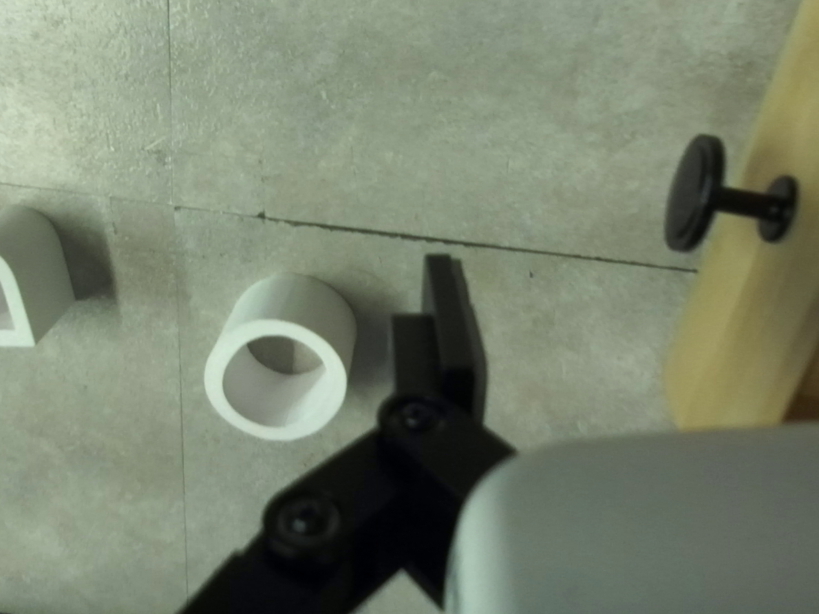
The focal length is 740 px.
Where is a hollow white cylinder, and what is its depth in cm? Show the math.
Location: (279, 406)
Edge pixels: (248, 433), (323, 282)
Span in the image = √((323 - 248)² + (433 - 282)²) = 169 px
True span ≈ 7.6 cm
Distance = focal length · true span / span in the image = 740 · 7.6 / 169 = 33.3 cm
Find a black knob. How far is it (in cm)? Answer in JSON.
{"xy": [701, 197], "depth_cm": 17.8}
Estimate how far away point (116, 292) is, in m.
0.355
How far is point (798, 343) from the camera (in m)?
0.169
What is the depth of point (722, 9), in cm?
27.1
